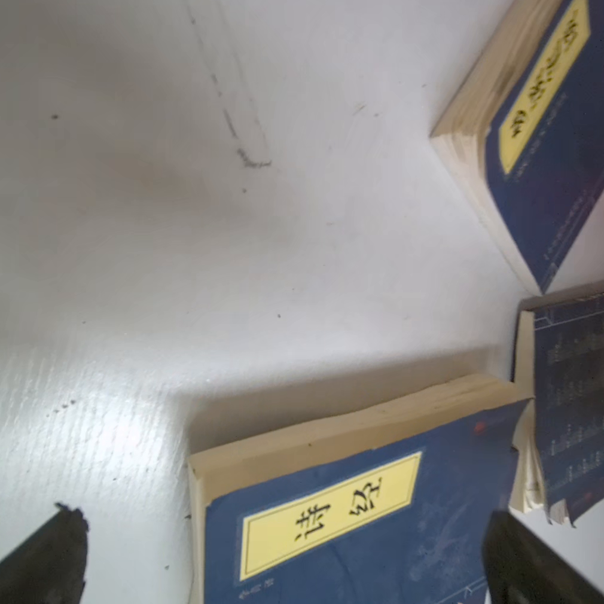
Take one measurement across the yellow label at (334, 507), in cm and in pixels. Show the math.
Real size ≈ 8.9 cm
Endpoints: (241, 550), (417, 469)
Apparent size = sqrt((417 - 241)^2 + (550 - 469)^2) = 194 px
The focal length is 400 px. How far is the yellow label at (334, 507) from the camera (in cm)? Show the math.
Distance = focal length * real size / apparent size = 400 * 8.9 / 194 = 18.4 cm
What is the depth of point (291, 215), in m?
0.170
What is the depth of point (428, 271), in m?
0.213
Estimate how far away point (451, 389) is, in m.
0.225
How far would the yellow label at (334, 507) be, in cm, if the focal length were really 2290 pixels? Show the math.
Distance = focal length * real size / apparent size = 2290 * 8.9 / 194 = 105.1 cm
